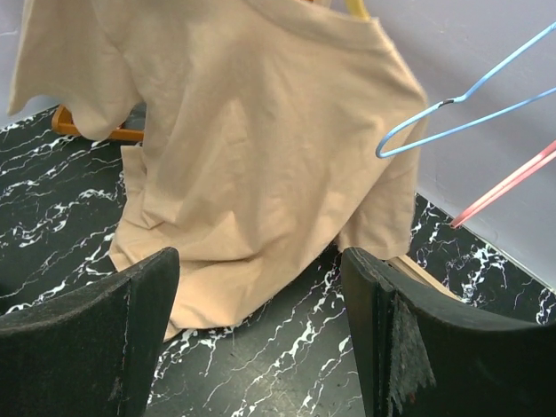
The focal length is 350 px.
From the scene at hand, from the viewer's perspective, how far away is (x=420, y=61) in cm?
61.7

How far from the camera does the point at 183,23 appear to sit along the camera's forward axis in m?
0.353

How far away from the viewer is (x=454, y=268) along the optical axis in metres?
0.650

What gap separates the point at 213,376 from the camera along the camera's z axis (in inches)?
19.67

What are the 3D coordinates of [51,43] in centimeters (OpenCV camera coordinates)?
(-23.4, -17.1, 36.0)

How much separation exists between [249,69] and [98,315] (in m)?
0.337

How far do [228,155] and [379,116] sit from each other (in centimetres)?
19.3

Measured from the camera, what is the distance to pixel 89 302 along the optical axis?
0.286ft

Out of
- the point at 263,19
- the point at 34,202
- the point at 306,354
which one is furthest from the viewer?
the point at 34,202

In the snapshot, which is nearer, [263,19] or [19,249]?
[263,19]

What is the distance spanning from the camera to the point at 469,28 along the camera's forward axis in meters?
0.541

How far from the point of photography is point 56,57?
1.232 ft

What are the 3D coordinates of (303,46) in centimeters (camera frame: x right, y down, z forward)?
(2.5, -15.9, 34.4)

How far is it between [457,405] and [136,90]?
464 millimetres

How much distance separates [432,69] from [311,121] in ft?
1.143

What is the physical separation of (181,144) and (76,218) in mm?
302

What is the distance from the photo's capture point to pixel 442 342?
67 millimetres

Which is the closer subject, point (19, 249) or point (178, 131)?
point (178, 131)

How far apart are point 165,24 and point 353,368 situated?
20.51 inches

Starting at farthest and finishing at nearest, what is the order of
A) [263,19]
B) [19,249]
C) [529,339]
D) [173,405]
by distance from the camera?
[19,249] > [173,405] > [263,19] > [529,339]

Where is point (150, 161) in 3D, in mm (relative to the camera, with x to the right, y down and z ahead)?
(-188, -69, 517)

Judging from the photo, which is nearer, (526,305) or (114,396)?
(114,396)

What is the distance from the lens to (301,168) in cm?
43.4
